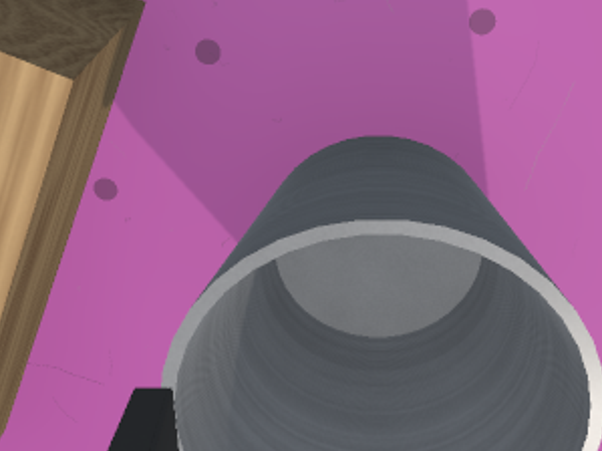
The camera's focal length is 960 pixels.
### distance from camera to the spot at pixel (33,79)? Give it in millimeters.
182 mm

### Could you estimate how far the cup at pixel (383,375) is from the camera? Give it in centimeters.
26.1 cm

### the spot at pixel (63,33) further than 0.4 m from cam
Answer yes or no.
no

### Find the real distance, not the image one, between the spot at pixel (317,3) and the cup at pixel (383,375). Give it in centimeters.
10.0 cm

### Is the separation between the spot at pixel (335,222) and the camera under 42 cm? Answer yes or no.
yes

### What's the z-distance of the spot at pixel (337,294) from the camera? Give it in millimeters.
268 mm

